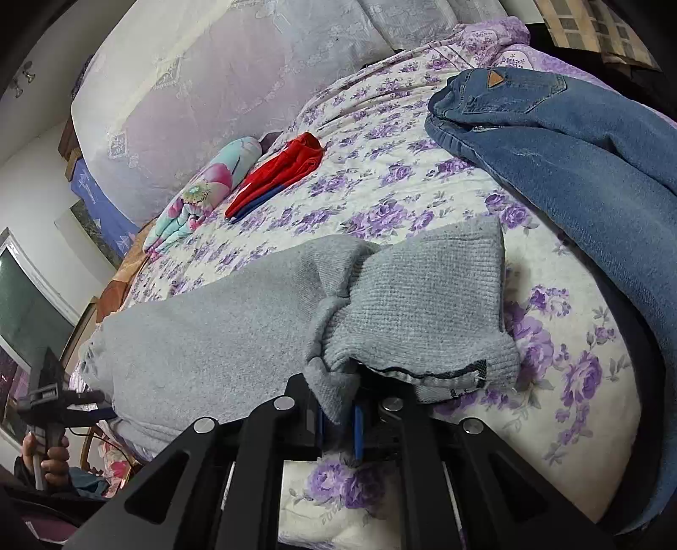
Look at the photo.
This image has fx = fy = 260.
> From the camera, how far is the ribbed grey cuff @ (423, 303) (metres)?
0.092
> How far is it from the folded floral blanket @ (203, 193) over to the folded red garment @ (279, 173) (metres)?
0.312
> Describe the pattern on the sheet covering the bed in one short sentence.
The sheet has purple flowers on a white background.
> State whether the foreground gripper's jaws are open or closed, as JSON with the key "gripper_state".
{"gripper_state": "closed"}
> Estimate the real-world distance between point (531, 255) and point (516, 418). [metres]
0.086
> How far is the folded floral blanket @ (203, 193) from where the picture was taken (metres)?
0.608
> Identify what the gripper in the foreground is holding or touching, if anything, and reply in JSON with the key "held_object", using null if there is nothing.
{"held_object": "grey garment"}
